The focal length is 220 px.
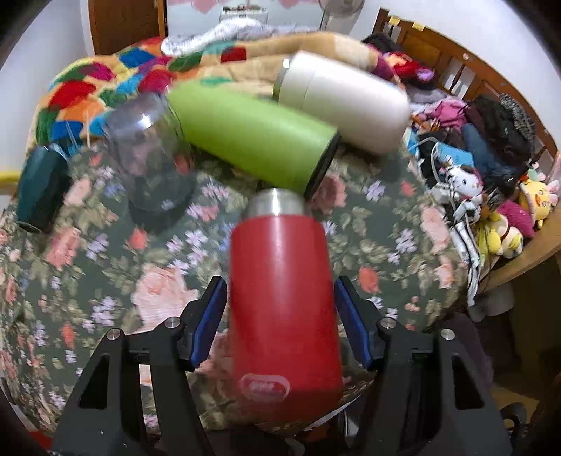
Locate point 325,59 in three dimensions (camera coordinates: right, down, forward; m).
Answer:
(0.047, -0.179, 0.178)

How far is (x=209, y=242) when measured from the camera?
16.3cm

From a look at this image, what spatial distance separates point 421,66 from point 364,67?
0.504 m

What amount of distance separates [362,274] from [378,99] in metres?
0.165

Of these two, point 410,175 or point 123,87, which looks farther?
point 123,87

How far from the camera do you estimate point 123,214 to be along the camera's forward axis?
162mm

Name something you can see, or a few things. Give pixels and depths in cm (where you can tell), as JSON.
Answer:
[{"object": "dark teal cup", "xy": [42, 188]}, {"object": "red cup", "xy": [284, 298], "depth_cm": 9.7}, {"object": "clear cup", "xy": [151, 154]}, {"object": "green bottle", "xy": [256, 147], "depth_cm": 15.3}, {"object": "white bottle", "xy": [344, 102], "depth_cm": 17.7}]

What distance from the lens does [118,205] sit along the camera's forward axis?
0.165 metres

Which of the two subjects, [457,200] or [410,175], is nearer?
[410,175]

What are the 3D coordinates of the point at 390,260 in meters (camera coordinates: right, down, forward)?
(0.098, 0.031, 0.175)

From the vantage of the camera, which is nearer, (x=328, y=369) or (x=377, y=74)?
(x=328, y=369)

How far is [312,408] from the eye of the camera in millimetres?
72

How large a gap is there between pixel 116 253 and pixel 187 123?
0.130 meters

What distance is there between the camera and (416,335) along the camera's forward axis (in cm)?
6.6

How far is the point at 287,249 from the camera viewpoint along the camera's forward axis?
0.107m

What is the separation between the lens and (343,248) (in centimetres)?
17.4

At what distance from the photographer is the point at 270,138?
0.483 feet

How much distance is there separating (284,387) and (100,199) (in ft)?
0.765
